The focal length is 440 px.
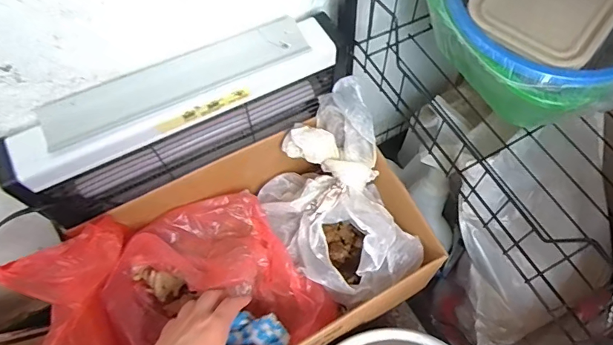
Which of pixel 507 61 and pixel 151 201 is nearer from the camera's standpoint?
pixel 507 61

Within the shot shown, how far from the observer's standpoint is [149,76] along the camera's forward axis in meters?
0.441

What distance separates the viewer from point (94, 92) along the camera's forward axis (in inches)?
17.07

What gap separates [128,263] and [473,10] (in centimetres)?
44.8

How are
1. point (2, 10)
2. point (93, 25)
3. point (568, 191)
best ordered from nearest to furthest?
point (2, 10) → point (93, 25) → point (568, 191)

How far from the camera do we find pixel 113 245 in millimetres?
450

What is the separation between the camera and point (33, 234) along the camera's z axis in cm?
56.7

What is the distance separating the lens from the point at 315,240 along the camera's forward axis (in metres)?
0.511

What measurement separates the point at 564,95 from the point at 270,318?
1.179 ft

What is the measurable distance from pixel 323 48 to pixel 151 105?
0.588ft

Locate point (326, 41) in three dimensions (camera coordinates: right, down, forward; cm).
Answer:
(2.2, -13.5, 46.2)

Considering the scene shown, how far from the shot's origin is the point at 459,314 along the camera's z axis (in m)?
0.626

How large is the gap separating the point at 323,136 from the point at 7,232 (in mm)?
392

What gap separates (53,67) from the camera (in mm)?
410

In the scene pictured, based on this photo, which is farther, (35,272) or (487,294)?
(487,294)

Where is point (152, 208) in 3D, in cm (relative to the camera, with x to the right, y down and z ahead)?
(-17.8, 4.3, 52.3)

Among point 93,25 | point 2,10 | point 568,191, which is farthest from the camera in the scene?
point 568,191

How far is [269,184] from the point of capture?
57.4 centimetres

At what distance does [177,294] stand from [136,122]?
21.6 centimetres

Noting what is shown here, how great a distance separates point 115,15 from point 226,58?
102 mm

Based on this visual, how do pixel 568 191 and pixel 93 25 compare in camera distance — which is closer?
pixel 93 25

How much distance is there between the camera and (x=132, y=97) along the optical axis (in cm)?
42.9

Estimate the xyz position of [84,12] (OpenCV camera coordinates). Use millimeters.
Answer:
(-186, -134, 393)
